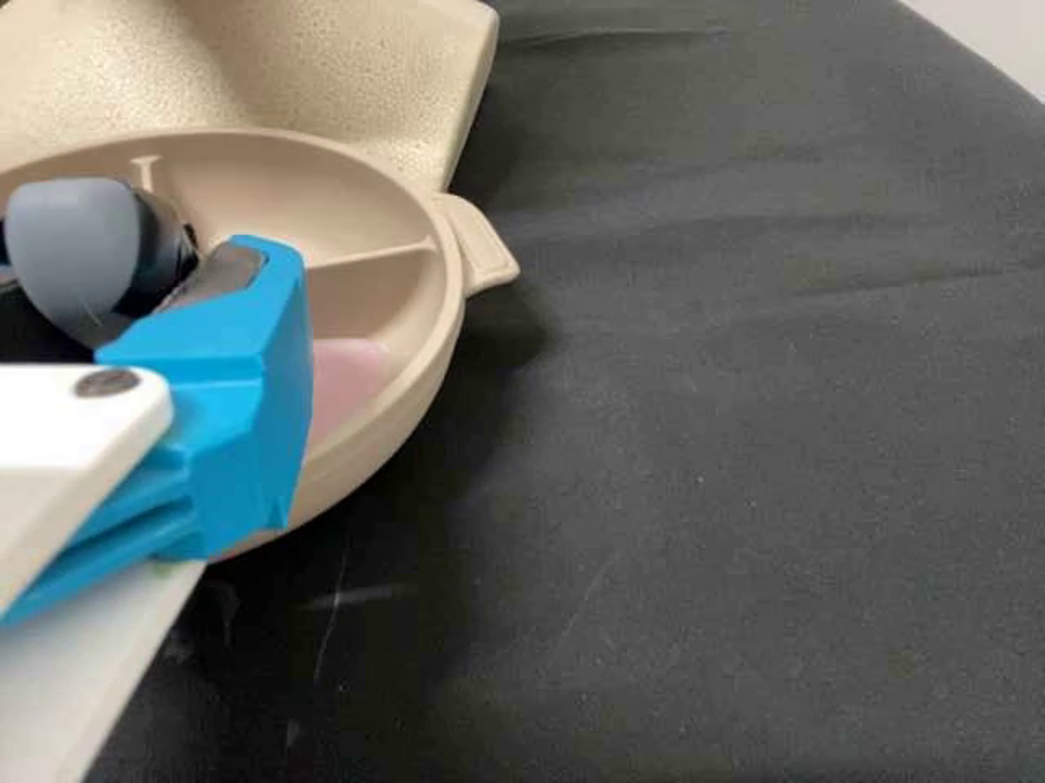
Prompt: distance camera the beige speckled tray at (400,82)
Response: about 27.7 centimeters

